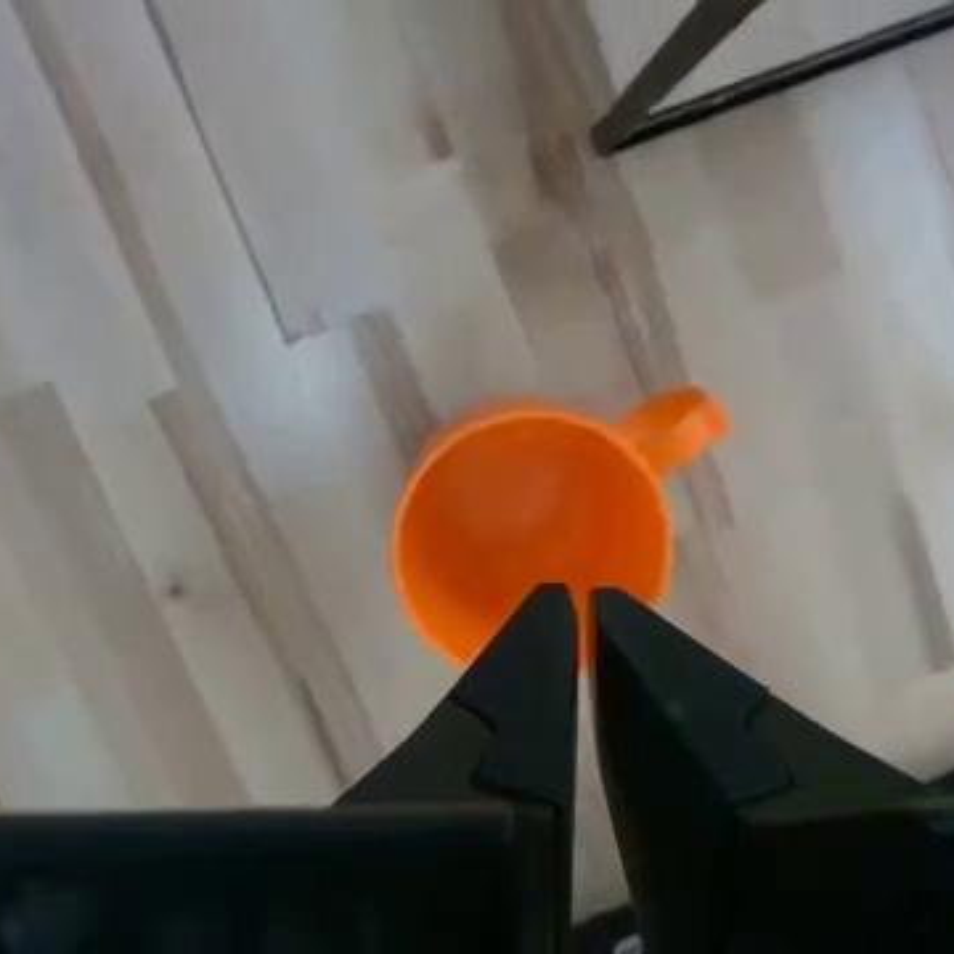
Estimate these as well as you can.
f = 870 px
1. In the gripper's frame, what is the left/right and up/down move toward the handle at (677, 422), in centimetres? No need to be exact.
4 centimetres to the right, 3 centimetres down
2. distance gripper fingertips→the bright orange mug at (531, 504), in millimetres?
approximately 238 millimetres
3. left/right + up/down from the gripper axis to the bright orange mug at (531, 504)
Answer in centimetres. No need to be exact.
1 centimetre to the left, 8 centimetres down
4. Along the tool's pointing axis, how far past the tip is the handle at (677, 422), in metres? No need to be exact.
approximately 0.17 metres
